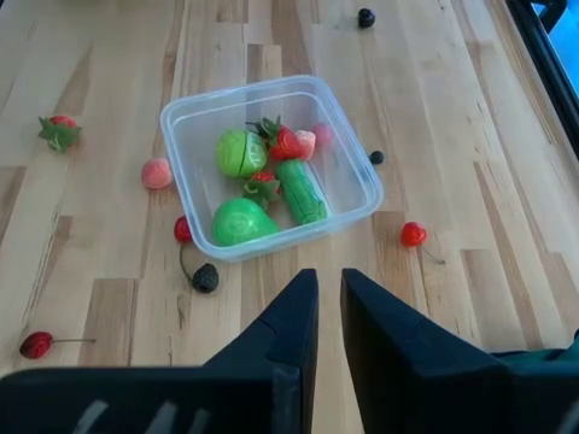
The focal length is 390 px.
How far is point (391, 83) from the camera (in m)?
0.50
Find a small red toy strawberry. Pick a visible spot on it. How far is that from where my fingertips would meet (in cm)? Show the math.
Where the fingertips would meet: pixel (331, 285), depth ≈ 10.9 cm
Small red toy strawberry: pixel (60, 132), depth ≈ 40.0 cm
Ahead = object depth - fingertip depth = 40.0 - 10.9 = 29.1 cm
Right of the fingertips ≈ -25.0 cm
Down from the fingertips ≈ -10.8 cm
Straight-line distance = √(ahead² + right² + down²) = √(29.1² + (-25.0)² + (-10.8)²) = 39.9 cm
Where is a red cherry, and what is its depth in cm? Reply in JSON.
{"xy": [414, 230], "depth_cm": 39.1}
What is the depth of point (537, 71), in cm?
54.4
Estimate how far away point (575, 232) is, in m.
0.43
